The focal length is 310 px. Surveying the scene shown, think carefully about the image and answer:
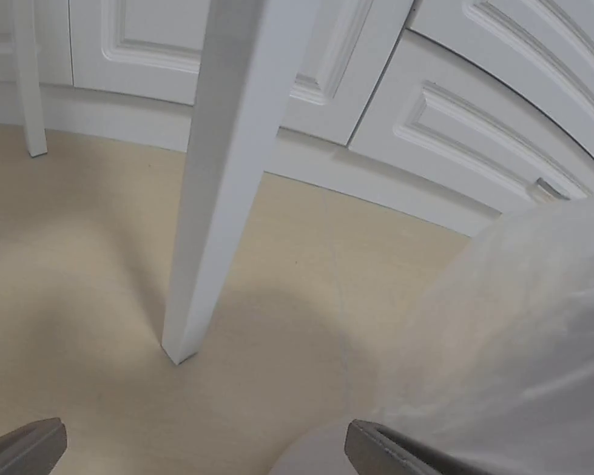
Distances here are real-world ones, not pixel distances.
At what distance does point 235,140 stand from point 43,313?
0.843 feet

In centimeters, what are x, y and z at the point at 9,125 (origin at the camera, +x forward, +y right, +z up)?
(37.1, -46.1, 21.0)

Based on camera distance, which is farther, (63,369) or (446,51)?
(446,51)

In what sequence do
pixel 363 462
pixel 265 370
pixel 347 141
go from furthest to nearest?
pixel 347 141, pixel 265 370, pixel 363 462

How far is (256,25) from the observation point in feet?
0.266

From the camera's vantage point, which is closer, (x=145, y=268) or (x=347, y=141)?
(x=145, y=268)

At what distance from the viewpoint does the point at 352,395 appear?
11.82 inches

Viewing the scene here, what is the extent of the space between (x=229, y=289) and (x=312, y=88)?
278 millimetres

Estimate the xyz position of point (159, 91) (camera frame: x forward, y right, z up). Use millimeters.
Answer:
(380, -173, 204)

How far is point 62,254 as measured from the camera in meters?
0.267

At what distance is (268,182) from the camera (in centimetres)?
49.0

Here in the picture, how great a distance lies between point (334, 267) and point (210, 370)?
216 mm

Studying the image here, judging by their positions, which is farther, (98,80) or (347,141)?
(347,141)

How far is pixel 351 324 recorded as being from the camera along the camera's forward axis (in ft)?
1.186

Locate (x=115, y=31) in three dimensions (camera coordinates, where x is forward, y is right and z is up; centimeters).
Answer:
(31.4, -20.6, 26.9)

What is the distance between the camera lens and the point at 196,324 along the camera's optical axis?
196 millimetres

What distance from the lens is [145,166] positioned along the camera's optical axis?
413mm

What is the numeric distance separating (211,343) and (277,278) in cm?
11.6

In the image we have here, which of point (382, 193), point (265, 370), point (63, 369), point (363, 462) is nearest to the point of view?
point (363, 462)

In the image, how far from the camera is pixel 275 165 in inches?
19.59

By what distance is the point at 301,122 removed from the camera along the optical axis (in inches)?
17.25

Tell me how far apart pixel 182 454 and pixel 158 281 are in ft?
0.557

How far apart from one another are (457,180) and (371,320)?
0.971 feet
